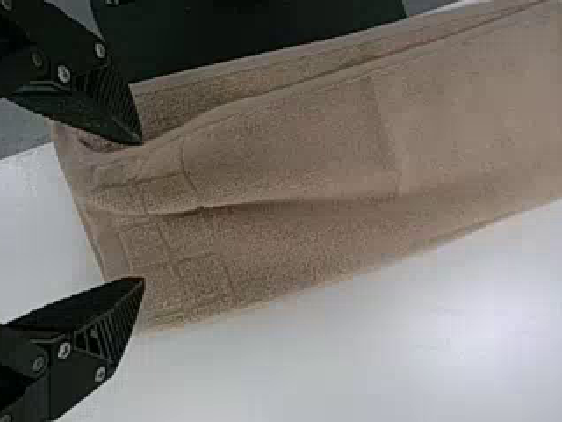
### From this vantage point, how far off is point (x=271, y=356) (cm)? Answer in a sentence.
The estimated depth of point (x=271, y=356) from the camera is 27.7 centimetres.

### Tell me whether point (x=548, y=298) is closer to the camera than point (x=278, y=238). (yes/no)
No.

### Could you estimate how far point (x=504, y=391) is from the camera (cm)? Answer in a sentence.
Relative to the camera, point (x=504, y=391) sits at a depth of 33.5 centimetres.

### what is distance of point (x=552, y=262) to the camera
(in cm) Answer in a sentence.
The distance from the camera to point (x=552, y=262) is 33.9 centimetres.

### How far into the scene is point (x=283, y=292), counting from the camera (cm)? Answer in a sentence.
The camera sees point (x=283, y=292) at a depth of 26.9 centimetres.

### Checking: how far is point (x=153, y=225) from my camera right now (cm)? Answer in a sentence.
Point (x=153, y=225) lies at roughly 24.3 centimetres from the camera.

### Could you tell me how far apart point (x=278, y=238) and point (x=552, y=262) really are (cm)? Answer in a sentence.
The distance of point (x=278, y=238) from point (x=552, y=262) is about 25.9 centimetres.

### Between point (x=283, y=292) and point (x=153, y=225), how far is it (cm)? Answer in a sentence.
The estimated distance from point (x=283, y=292) to point (x=153, y=225) is 9.9 centimetres.

